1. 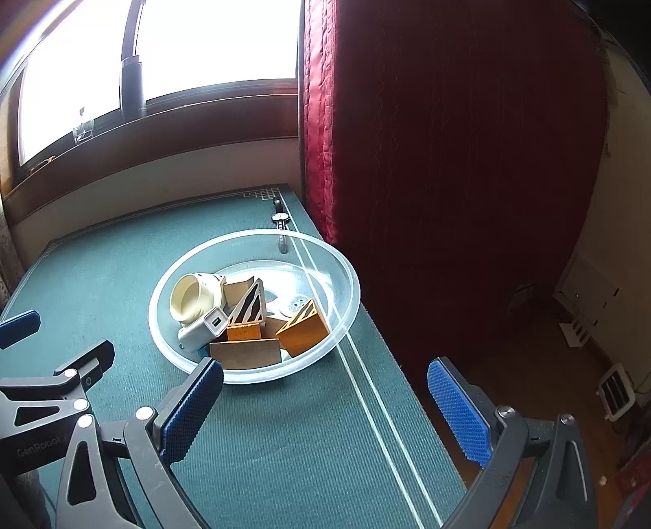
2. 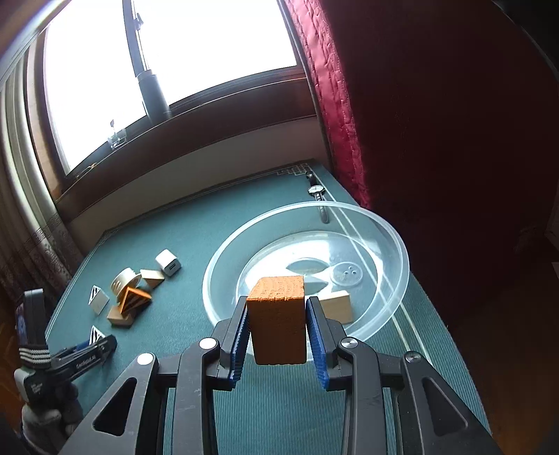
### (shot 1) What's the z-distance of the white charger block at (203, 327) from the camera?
Around 18.8 centimetres.

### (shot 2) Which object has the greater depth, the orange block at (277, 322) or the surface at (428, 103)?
The surface at (428, 103).

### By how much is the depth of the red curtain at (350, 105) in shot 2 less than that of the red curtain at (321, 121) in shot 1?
7.4 centimetres.

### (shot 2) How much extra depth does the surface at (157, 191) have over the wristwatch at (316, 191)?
Around 16.6 centimetres.

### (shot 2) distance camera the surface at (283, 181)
Around 48.1 centimetres.

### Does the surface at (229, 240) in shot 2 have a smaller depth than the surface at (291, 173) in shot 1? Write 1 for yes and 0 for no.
1

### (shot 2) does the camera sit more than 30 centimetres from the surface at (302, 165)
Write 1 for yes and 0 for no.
1

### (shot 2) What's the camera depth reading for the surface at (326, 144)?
Around 45.0 centimetres.

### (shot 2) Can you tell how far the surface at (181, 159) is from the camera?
Around 51.5 centimetres.

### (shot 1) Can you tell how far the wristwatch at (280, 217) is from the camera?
Around 42.9 centimetres.

